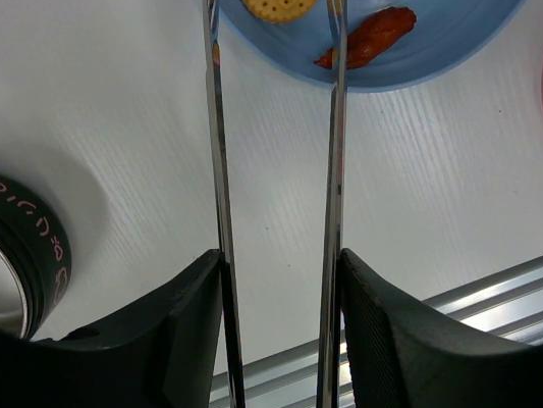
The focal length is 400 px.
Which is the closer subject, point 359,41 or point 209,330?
point 209,330

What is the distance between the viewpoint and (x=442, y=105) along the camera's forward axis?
0.832ft

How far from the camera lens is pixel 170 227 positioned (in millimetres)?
274

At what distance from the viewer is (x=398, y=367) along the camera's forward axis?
70 millimetres

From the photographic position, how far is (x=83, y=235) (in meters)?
0.274

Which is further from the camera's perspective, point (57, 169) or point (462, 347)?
point (57, 169)

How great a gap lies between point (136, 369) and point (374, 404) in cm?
5.6

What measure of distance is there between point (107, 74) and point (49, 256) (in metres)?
0.115

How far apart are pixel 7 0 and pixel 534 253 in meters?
0.383

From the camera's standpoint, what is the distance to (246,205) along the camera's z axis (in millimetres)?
271

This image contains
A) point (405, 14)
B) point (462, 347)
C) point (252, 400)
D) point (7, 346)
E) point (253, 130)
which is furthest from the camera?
point (252, 400)

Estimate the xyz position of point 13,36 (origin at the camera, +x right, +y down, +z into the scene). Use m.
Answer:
(-0.151, -0.098, 0.233)

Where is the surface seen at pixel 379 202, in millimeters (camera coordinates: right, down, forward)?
(74, -1, 273)

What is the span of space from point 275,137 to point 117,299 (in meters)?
0.165

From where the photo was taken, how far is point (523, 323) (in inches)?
12.20

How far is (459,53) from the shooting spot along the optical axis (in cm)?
22.0

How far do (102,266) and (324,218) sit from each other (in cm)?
16.0

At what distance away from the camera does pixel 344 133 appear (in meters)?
0.256

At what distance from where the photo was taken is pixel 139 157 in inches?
10.16

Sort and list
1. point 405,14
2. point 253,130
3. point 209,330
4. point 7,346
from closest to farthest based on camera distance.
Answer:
point 7,346 → point 209,330 → point 405,14 → point 253,130

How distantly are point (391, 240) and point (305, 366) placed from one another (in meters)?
0.123

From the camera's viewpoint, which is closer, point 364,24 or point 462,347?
point 462,347

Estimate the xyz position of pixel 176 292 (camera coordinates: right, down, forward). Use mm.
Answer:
(-24, 23, 102)
